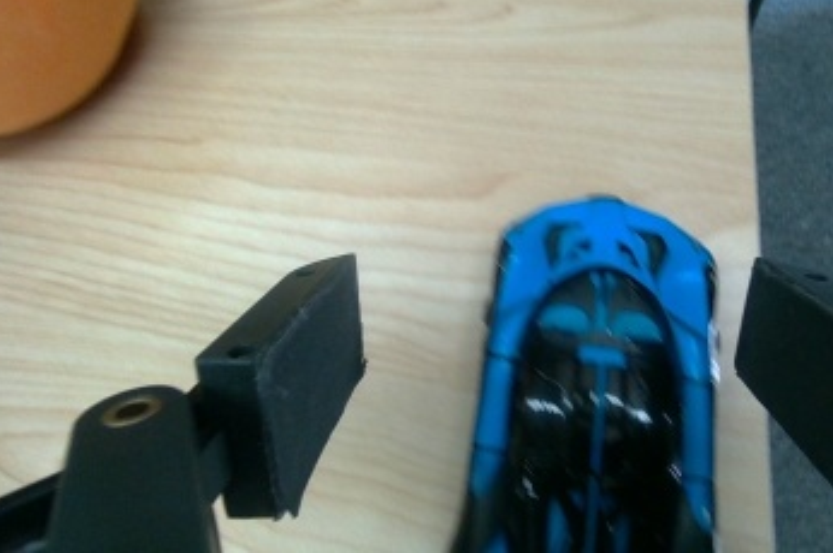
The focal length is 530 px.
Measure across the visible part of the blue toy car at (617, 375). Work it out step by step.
Real span ≈ 6.2 cm
Edges: (482, 374), (716, 377)
Span in pixels = √((716 − 482)² + (377 − 374)²) = 234 px
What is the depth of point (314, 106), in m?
0.226
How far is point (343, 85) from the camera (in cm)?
23.1
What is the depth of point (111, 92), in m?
0.239
